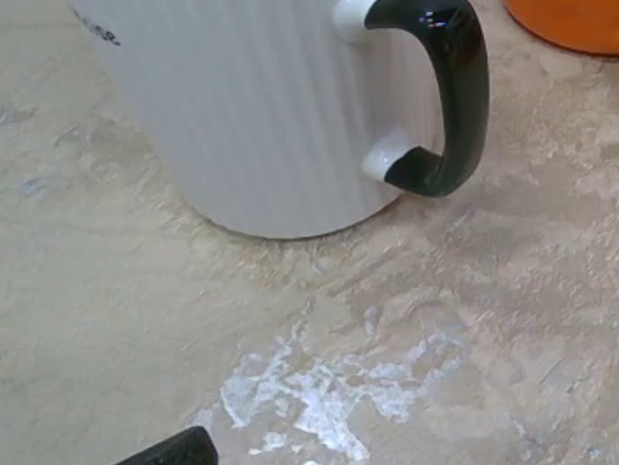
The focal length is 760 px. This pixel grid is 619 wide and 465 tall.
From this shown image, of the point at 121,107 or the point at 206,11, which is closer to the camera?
the point at 206,11

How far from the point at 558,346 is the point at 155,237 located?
126mm

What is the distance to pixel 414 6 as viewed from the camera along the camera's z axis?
0.156m

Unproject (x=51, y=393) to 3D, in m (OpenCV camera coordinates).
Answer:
(-0.068, 0.044, 0.221)

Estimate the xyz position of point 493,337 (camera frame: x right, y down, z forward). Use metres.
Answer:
(0.051, 0.029, 0.203)

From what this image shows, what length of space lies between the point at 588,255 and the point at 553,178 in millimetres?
31

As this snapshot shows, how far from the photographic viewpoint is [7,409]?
22.1 cm

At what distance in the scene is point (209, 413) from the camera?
0.681ft

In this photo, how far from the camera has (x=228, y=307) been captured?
0.227 m

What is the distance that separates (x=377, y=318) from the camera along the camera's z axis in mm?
214

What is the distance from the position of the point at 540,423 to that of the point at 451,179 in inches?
2.63

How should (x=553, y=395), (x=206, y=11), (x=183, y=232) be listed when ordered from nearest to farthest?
1. (x=206, y=11)
2. (x=553, y=395)
3. (x=183, y=232)

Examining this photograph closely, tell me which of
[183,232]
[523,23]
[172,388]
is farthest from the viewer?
[523,23]

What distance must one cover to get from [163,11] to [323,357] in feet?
0.312

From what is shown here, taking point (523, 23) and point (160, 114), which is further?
point (523, 23)

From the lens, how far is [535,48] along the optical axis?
10.53 inches

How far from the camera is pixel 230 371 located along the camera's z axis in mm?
214

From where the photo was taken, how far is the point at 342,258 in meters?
0.229

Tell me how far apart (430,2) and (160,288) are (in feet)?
0.400

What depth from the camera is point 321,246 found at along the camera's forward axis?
23.3 centimetres

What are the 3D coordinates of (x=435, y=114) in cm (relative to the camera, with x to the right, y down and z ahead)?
(3.6, -3.3, 21.7)

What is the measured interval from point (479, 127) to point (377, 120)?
33 millimetres

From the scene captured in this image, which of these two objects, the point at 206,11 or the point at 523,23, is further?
the point at 523,23
